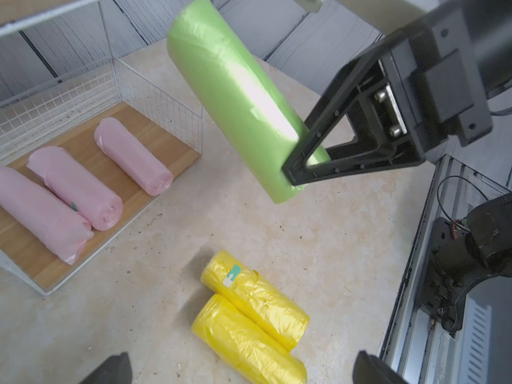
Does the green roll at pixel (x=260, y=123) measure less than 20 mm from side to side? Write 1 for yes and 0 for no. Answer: 0
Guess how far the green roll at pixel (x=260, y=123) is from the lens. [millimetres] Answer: The green roll at pixel (x=260, y=123) is at a depth of 168 mm.
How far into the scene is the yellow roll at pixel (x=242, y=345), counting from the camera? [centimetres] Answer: The estimated depth of the yellow roll at pixel (x=242, y=345) from the camera is 26.3 cm.
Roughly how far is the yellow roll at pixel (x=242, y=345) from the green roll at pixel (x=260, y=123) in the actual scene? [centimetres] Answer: The real-world distance between the yellow roll at pixel (x=242, y=345) and the green roll at pixel (x=260, y=123) is approximately 20.8 cm.
